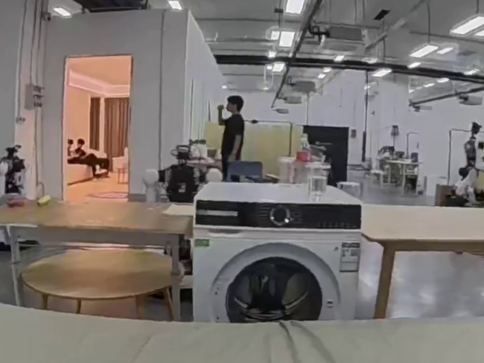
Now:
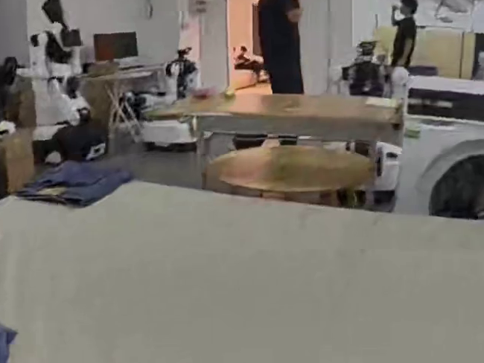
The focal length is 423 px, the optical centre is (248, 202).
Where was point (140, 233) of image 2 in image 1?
out of view
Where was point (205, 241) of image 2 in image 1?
out of view
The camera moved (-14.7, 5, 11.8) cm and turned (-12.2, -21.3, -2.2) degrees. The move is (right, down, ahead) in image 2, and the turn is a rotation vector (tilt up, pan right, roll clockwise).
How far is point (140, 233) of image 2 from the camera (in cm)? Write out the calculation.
Match in image 1: out of view, so can't triangulate
Estimated depth ≈ 88.7 cm
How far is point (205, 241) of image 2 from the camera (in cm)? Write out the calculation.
Match in image 1: out of view, so can't triangulate
Estimated depth ≈ 86.3 cm
